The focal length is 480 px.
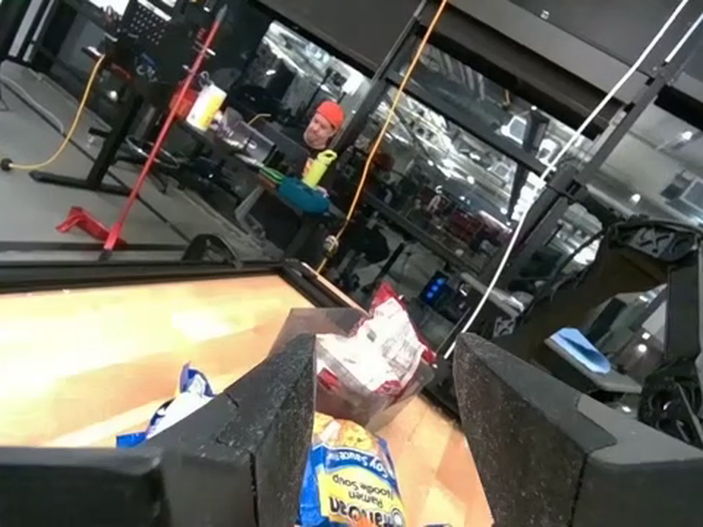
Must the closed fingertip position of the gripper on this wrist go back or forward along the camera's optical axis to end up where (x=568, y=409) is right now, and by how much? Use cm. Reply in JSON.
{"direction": "back", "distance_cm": 4.1}

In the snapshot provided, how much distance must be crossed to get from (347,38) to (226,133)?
1445 millimetres

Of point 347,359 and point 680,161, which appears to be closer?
point 347,359

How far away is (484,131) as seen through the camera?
321.8 cm

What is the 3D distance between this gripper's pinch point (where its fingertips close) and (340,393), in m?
0.37

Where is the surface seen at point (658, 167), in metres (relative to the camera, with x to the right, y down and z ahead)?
(2.270, -0.710, 3.547)

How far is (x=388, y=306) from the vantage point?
557mm

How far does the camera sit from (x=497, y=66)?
309.6cm

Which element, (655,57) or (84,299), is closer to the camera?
(84,299)

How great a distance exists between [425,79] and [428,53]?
168 mm

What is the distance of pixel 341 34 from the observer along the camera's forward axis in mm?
3300

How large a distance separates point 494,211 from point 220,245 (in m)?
2.92

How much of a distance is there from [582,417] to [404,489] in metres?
0.48

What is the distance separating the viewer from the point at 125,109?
8.891 feet

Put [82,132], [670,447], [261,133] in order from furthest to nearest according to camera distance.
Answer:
1. [82,132]
2. [261,133]
3. [670,447]

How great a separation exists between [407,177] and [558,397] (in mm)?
3426

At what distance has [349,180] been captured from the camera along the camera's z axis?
3089 mm

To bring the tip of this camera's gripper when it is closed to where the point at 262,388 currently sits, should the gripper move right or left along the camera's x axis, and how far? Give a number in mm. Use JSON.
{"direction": "left", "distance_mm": 21}

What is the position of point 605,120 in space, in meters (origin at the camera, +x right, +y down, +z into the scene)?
(1.581, -0.890, 2.984)

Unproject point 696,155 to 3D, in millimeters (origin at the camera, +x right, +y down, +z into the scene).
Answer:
(2472, -772, 3439)

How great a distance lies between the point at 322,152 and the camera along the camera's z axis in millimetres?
2649

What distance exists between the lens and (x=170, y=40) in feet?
6.97

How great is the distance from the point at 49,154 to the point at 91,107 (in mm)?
744

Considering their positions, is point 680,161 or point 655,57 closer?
point 655,57

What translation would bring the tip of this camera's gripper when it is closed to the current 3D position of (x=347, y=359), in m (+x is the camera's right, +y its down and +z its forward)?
(-0.011, 0.076, 0.363)

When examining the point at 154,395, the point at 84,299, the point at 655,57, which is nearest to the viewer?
the point at 154,395

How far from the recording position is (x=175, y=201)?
11.642 feet
